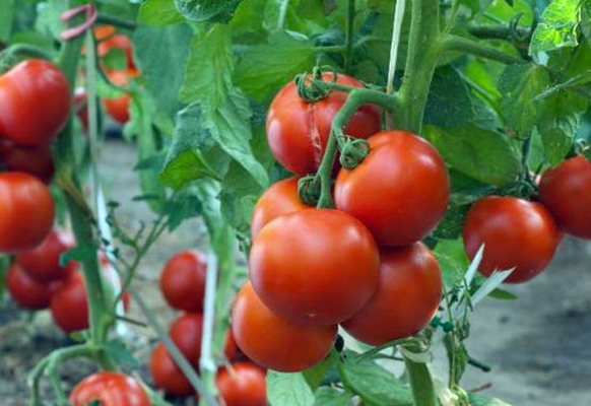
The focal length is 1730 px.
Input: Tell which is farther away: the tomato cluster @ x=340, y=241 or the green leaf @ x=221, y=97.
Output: green leaf
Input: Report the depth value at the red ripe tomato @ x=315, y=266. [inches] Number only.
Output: 38.2
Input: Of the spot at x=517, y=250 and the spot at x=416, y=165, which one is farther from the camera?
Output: spot at x=517, y=250
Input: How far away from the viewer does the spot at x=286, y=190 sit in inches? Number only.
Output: 40.8
